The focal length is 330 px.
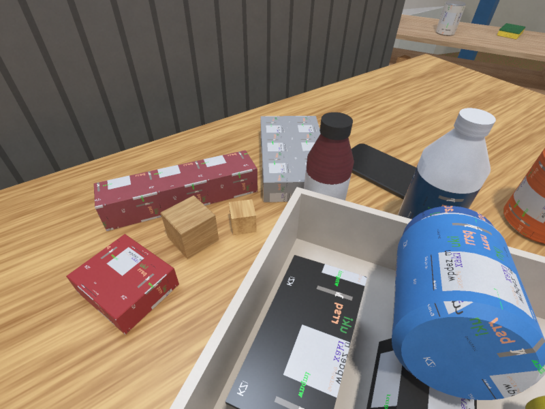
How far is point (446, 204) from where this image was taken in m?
0.33

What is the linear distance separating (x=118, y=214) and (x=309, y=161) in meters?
0.23

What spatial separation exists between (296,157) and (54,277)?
0.32 metres

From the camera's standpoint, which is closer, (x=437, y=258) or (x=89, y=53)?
(x=437, y=258)

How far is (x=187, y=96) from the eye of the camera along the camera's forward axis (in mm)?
662

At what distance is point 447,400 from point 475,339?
81mm

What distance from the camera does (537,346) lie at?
177mm

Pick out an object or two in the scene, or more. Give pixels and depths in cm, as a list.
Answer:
- box (285, 153): 46.6 cm
- cube (190, 226): 35.1 cm
- block (242, 217): 38.4 cm
- jar (463, 309): 18.3 cm

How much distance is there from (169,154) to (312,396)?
41.6 cm

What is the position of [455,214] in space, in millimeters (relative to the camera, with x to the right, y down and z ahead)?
(144, 8, 259)

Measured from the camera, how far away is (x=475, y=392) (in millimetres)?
206

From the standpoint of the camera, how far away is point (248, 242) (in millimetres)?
394

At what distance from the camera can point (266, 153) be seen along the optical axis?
1.532ft

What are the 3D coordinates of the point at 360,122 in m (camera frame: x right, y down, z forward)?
(0.162, -0.151, 0.606)

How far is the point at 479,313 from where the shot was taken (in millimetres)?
180

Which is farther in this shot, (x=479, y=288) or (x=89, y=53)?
(x=89, y=53)

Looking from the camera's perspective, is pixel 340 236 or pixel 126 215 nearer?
pixel 340 236

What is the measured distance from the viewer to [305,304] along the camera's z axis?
0.853 ft
